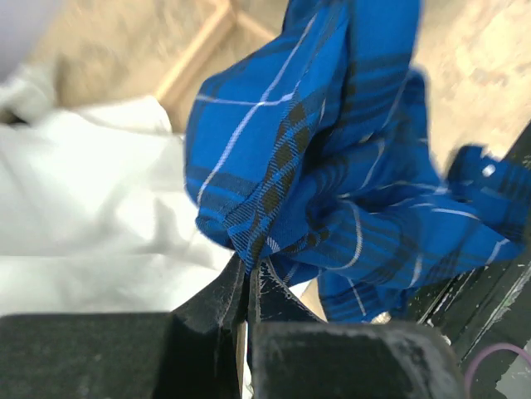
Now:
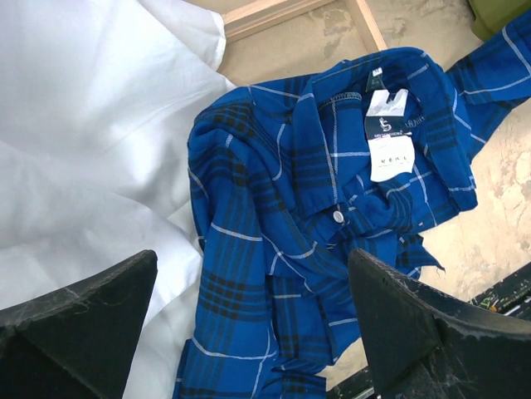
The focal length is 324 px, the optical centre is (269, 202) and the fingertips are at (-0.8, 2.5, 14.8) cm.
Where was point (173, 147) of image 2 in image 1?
[162, 202]
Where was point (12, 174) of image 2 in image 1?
[51, 274]
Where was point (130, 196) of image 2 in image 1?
[145, 252]
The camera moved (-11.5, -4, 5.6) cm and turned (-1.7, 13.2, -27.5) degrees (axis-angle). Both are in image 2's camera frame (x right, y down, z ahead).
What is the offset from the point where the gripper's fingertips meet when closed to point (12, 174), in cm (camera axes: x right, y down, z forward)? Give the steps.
Same point in image 1: (51, 274)
Lens distortion: small
Corrected for the turn = (51, 274) rotated by (1.7, -13.2, 27.5) degrees = (-87, 126)
Parallax in x = -87 − 12 = -99 px
Pixels from centre = -87 − 269 = -356 px
Depth = (focal length × move right − pixels from centre × move ahead) / parallax = (324 × (-11.5) − (-356) × 5.6) / (-99) = (-3726 − (-1993.6)) / (-99) = -1732.4 / (-99) = 17.5 cm
Right of the camera ≈ -14.1 cm
Down from the camera ≈ -1.5 cm
Offset = (right, down, depth) − fingertips = (-14.1, -1.5, 17.5) − (-0.8, 2.5, 14.8) = (-13.3, -4.0, 2.7) cm
Would closing now pinch that exact spot? no
